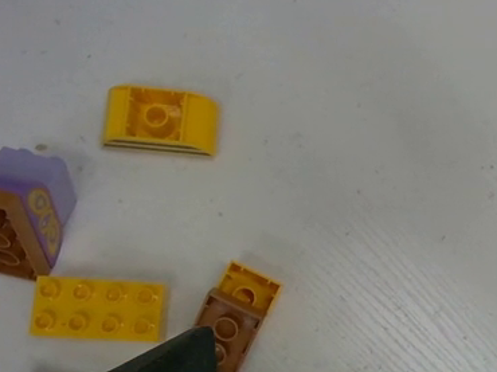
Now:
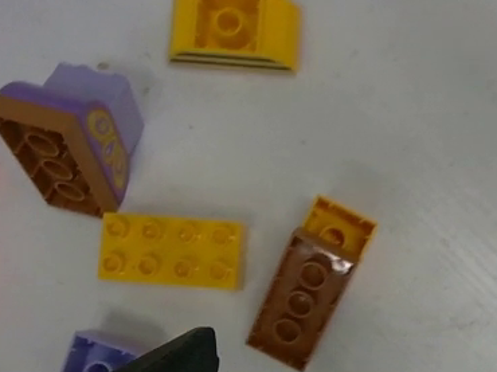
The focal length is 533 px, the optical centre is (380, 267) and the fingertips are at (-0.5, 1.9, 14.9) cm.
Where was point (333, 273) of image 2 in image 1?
[244, 326]
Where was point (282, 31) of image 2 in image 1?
[203, 124]
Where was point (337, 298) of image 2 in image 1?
[247, 348]
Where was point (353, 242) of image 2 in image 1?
[262, 300]
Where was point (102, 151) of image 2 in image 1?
[39, 223]
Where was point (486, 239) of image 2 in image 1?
[377, 296]
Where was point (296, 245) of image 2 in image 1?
[211, 303]
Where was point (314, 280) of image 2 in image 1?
[227, 332]
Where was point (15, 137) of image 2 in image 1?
out of view
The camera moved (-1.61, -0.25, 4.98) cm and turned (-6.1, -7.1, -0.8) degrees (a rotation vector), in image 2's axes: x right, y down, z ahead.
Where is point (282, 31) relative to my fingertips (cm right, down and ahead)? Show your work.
In image 1: (203, 124)
Lens distortion: small
With the camera's turn undone = (203, 124) rotated by (6.1, 7.1, 0.8) degrees = (271, 65)
Shift in y = 65 - 31 = 34 px
Pixels from centre = 65 - 267 = -202 px
Depth = (focal length * move down - pixels from centre * move ahead) / shift = (533 * (-0.25) - (-202) * 4.98) / 34 = (-133.25 - (-1005.96)) / 34 = 872.71 / 34 = 25.7 cm
Right of the camera = (x - centre x) * depth / focal length = (282 - 380) * 25.7 / 533 = -4.7 cm
Down from the camera = (y - centre y) * depth / focal length = (31 - 267) * 25.7 / 533 = -11.4 cm
From the fingertips = (right, down, depth) - fingertips = (-4.7, -11.4, 25.7) - (-0.5, 1.9, 14.9) = (-4.2, -13.3, 10.8) cm
Between the fingers? no
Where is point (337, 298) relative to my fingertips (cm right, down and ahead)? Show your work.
In image 1: (247, 348)
Lens distortion: small, but the parallax is too slight for a reliable depth
Estimated depth: about 23.6 cm
Right of the camera = (x - centre x) * depth / focal length = (337 - 380) * 23.6 / 533 = -1.9 cm
Down from the camera = (y - centre y) * depth / focal length = (298 - 267) * 23.6 / 533 = 1.4 cm
From the fingertips = (right, down, depth) - fingertips = (-1.9, 1.4, 23.6) - (-0.5, 1.9, 14.9) = (-1.4, -0.5, 8.7) cm
Between the fingers? no
